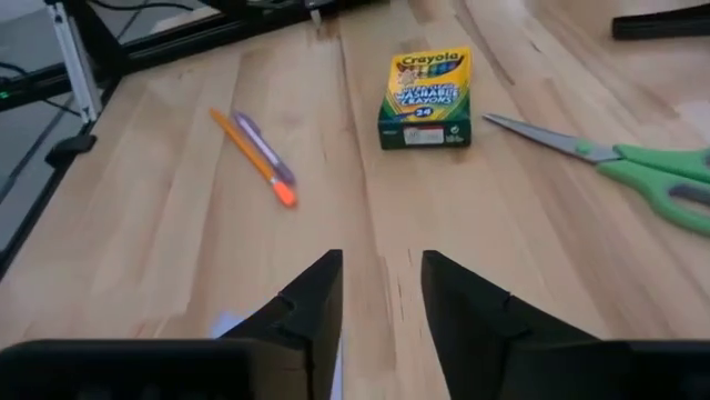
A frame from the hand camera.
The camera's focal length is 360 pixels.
Prompt: Suppose the green-handled scissors gets flicked horizontally so it crosses the whole picture before leaving. Does it go left or right?
Response: Left.

Prompt: To spot the green-handled scissors near the beginning of an edge-to-edge sweep of the photo, should the sweep begin at the left or right edge?
Response: Right.

